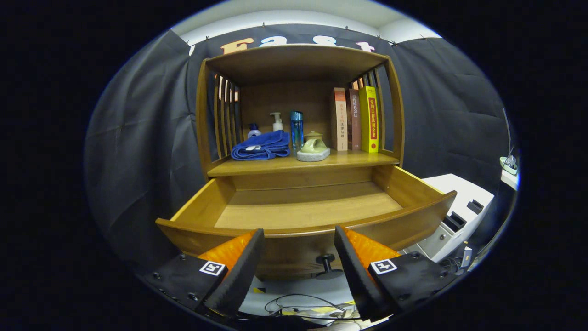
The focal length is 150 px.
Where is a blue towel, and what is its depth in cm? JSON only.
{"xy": [268, 144], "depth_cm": 47.2}
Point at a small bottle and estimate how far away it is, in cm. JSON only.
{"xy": [254, 132], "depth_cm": 63.6}
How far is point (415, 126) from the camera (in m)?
0.888
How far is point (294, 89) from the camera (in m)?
0.619
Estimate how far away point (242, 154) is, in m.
0.463
